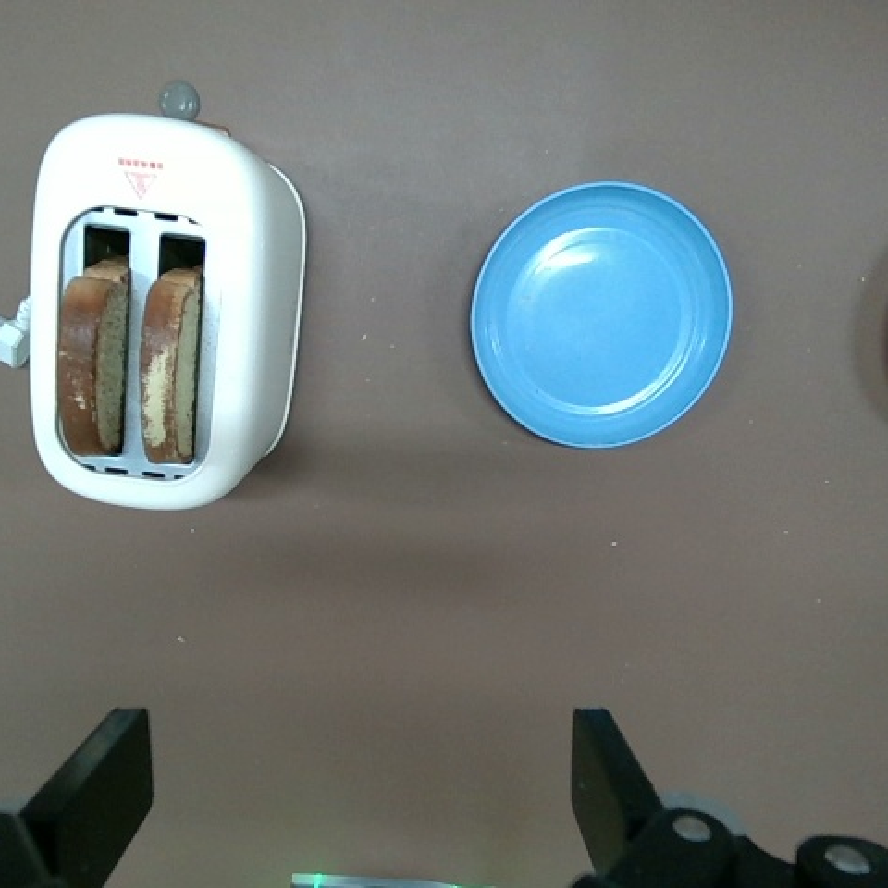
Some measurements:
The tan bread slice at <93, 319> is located 11.0 inches from the end effector's fingertips.
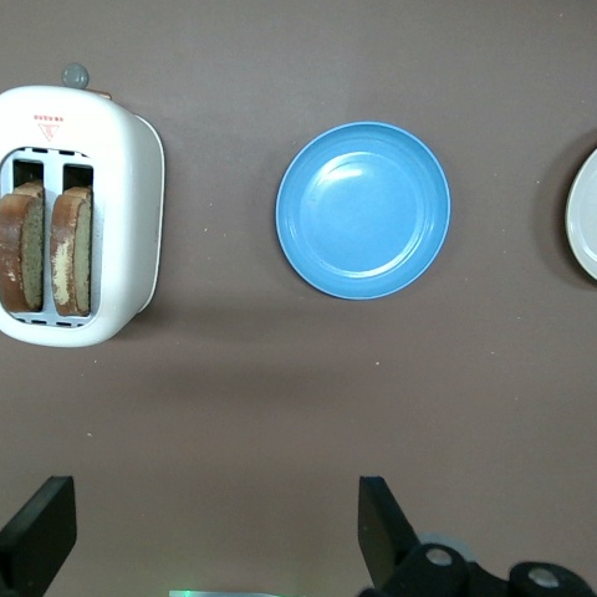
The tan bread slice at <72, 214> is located 10.6 inches from the end effector's fingertips.
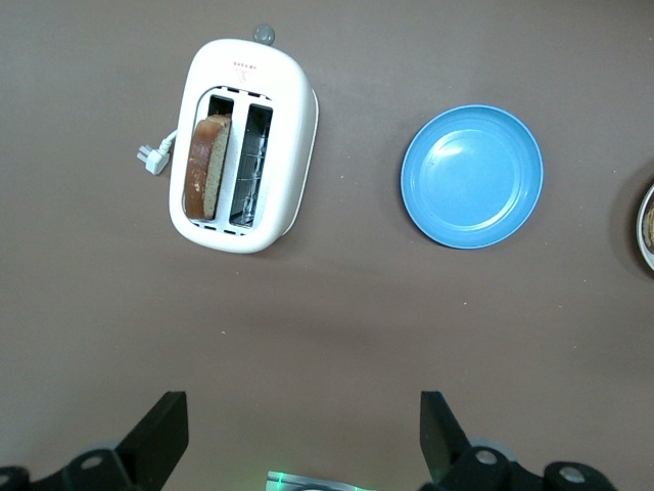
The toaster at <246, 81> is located 13.3 inches from the end effector's fingertips.
